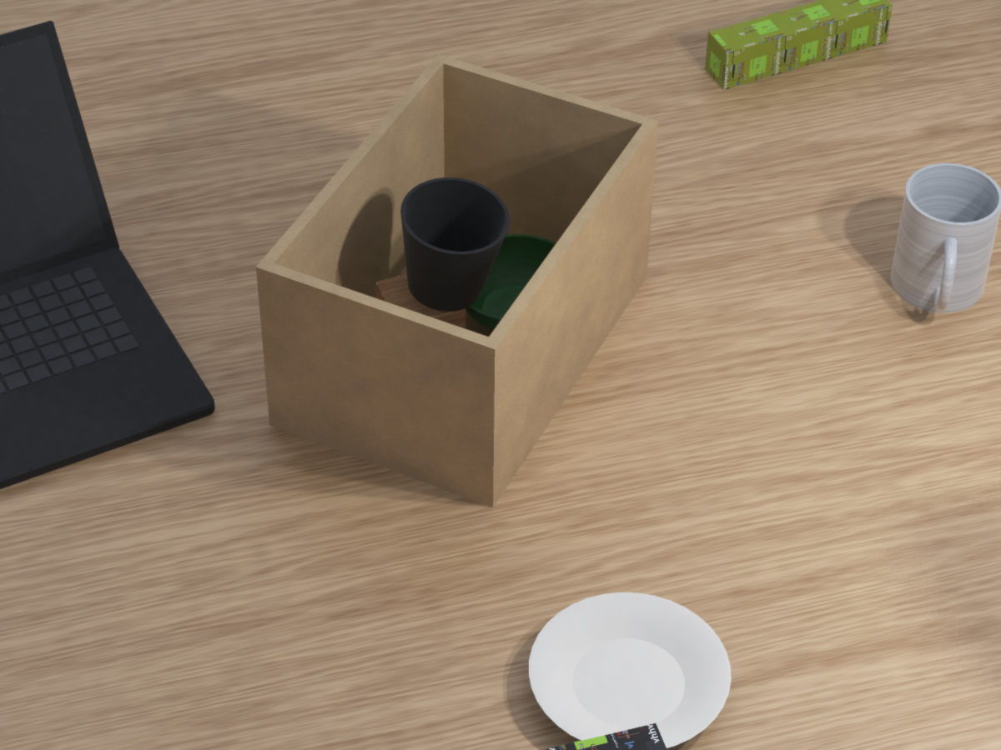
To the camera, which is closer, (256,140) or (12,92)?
(12,92)

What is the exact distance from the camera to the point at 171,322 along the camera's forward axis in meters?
1.917

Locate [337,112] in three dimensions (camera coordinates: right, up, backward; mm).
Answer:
(-152, 245, -2124)

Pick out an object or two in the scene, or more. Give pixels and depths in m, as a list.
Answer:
- box [794,39]: 2.151 m
- mug [945,249]: 1.867 m

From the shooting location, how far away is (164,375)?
185.4 centimetres

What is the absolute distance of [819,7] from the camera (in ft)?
7.133

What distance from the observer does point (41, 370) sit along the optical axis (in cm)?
185.5

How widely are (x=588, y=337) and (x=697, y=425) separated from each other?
0.377 ft

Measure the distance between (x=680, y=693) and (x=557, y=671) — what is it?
89mm

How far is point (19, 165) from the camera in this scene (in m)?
1.920

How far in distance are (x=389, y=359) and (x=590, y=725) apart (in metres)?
0.315

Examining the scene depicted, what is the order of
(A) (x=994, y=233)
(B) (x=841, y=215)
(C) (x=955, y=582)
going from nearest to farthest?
(C) (x=955, y=582), (A) (x=994, y=233), (B) (x=841, y=215)

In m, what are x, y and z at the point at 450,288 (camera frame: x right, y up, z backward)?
(-0.039, 0.069, -1.812)

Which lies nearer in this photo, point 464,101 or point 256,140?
point 464,101

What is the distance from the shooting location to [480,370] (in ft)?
5.489

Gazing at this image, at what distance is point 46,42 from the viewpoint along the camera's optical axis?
1912mm

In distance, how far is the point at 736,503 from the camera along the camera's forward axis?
5.824 feet

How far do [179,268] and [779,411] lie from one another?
20.87 inches
